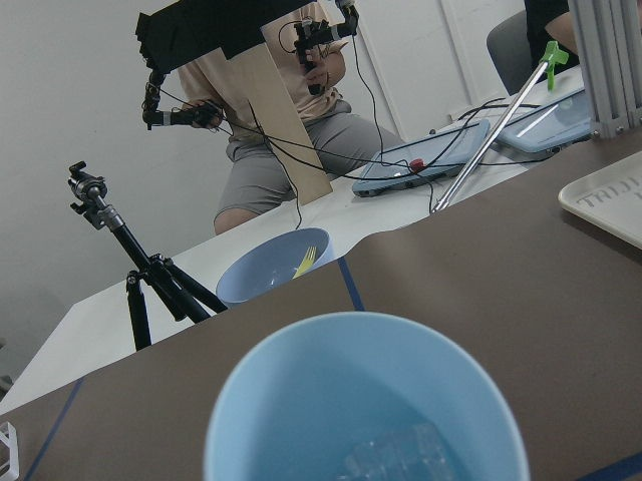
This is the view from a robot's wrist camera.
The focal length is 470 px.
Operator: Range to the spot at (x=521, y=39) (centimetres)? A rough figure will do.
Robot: Depth: 154 cm.
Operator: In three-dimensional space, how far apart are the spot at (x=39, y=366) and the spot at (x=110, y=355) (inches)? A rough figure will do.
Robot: 10 in
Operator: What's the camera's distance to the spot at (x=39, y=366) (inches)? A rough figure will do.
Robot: 41 in from the camera.
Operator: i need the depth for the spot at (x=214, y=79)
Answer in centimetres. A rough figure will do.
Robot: Estimated at 148 cm.
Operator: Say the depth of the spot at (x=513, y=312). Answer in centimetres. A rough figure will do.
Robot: Roughly 40 cm from the viewpoint.
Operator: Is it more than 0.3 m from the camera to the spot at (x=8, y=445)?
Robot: yes
